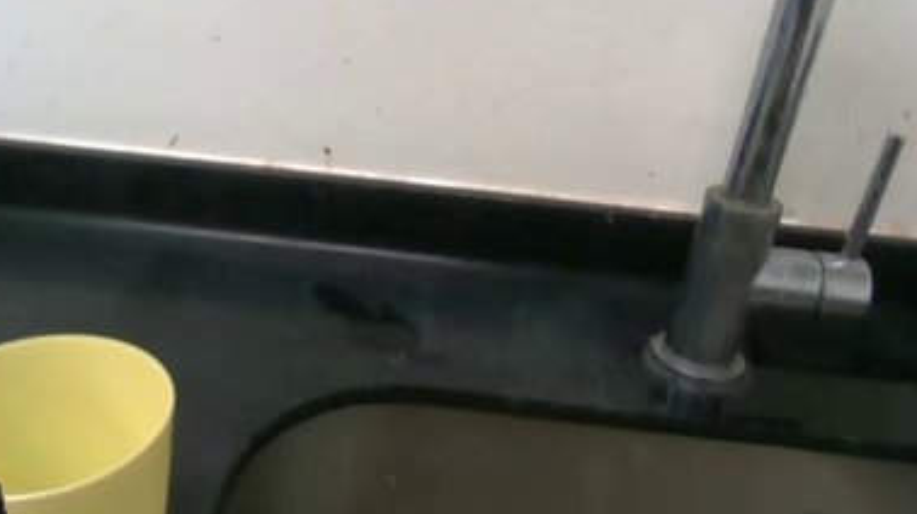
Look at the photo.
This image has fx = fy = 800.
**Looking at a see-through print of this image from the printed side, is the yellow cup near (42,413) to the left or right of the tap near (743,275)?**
Left

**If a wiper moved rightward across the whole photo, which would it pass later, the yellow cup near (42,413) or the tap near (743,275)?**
The tap

